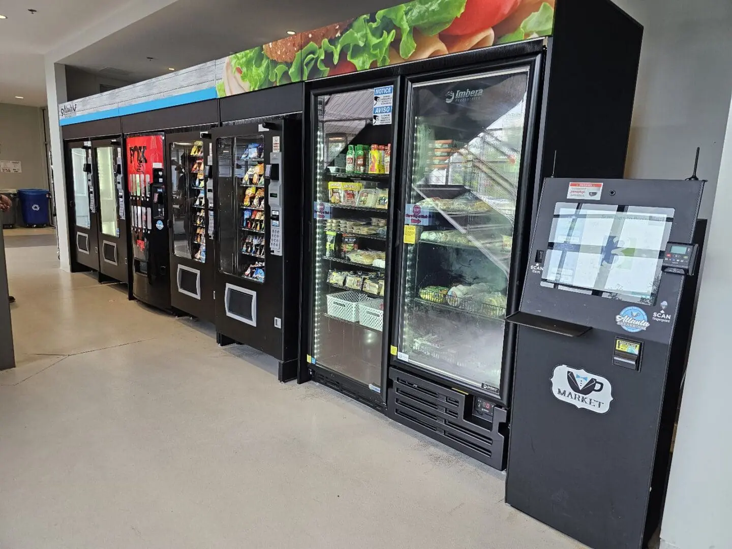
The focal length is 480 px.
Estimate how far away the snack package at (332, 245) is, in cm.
357.6
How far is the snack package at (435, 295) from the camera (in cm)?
301.6
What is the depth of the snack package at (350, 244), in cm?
364.3
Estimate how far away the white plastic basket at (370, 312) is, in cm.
341.8
